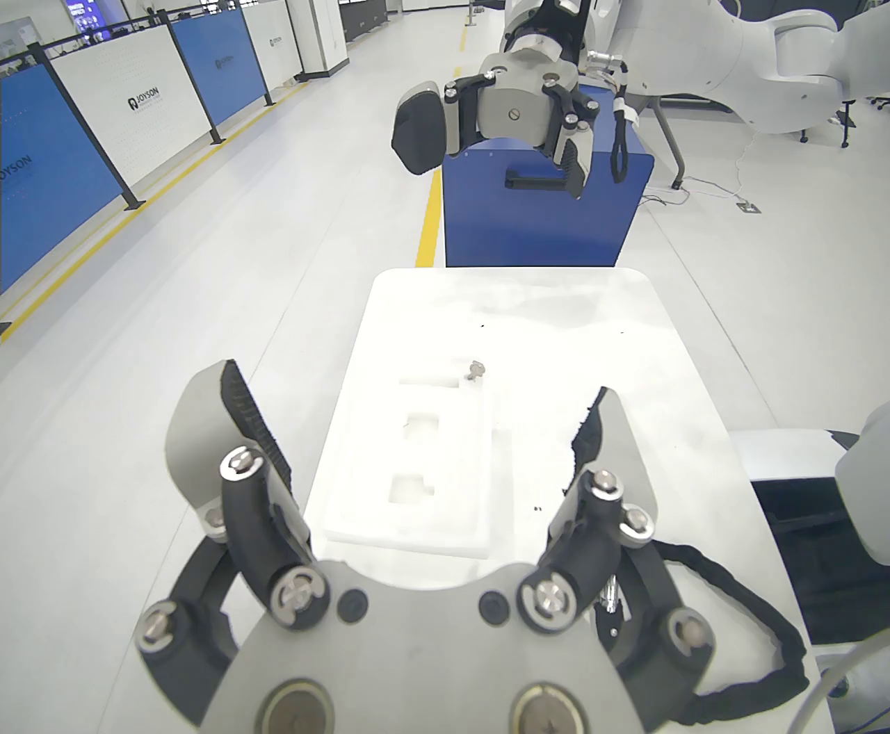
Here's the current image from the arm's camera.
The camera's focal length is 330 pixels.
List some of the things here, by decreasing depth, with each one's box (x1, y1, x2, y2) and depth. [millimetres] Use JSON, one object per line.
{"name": "white barrier panel", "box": [243, 0, 302, 90], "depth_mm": 3993}
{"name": "blue barrier panel", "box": [172, 10, 265, 124], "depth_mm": 3272}
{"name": "white barrier panel", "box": [51, 26, 209, 186], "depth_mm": 2518}
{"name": "small metal screw", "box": [229, 449, 254, 474], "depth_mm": 81}
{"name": "small metal screw", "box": [625, 507, 649, 532], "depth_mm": 78}
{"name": "small metal screw", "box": [143, 610, 170, 644], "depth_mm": 62}
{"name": "small metal screw", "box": [535, 580, 567, 616], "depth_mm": 59}
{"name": "small metal screw", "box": [278, 576, 313, 612], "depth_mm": 59}

